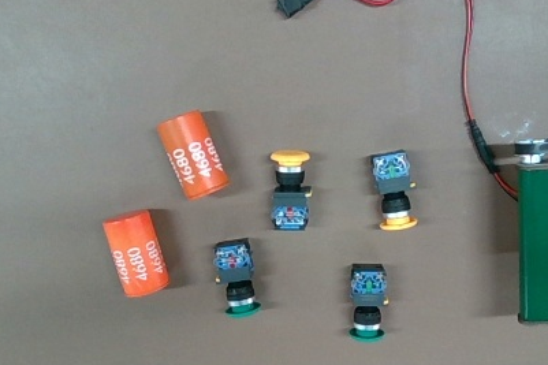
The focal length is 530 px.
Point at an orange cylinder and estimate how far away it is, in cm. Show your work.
Location: (186, 137)
Edge pixels: (177, 117), (208, 193)
Apparent span = √((208 − 177)² + (193 − 117)²) = 82 px
True span ≈ 7.8 cm
Depth = focal length × true span / apparent span = 530 × 7.8 / 82 = 50.4 cm
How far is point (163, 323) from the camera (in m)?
0.584
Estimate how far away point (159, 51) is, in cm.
52.4
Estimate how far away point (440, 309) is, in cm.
58.4
